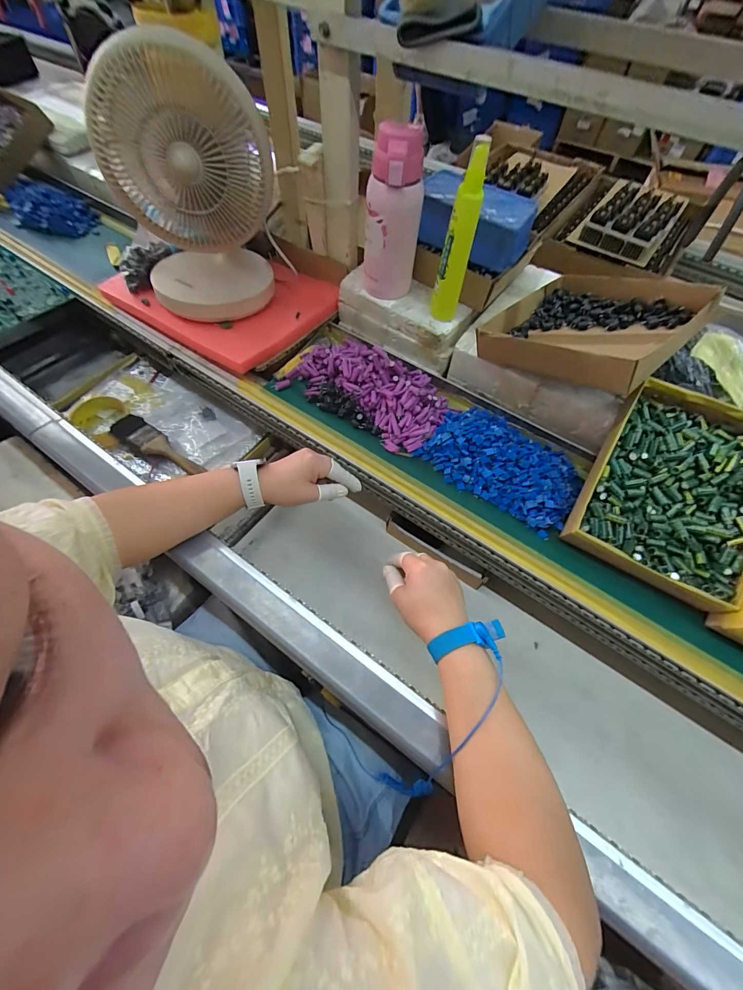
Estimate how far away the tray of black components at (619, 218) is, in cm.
74.9
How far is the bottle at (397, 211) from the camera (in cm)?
54.0
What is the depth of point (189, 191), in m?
0.450
